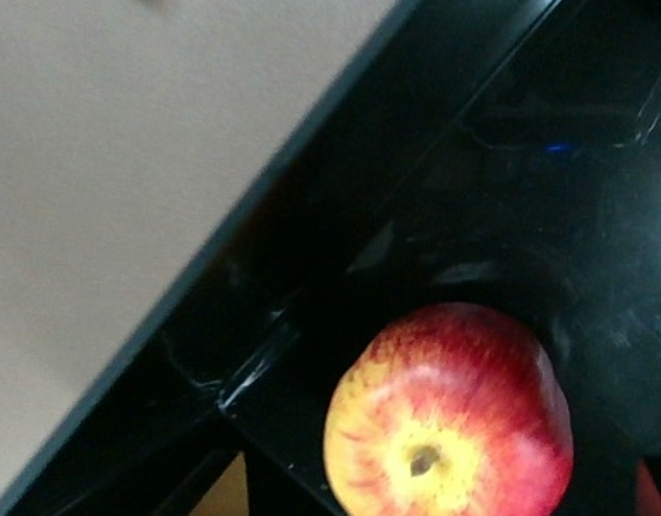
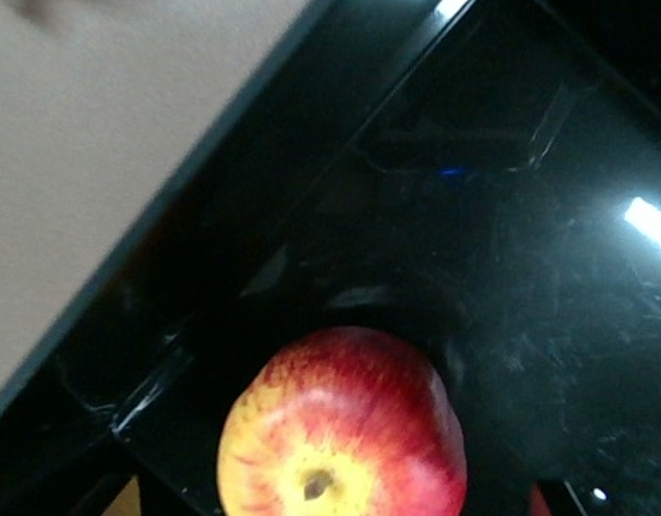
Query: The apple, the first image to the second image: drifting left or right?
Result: Left.
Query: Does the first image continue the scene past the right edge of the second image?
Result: No.
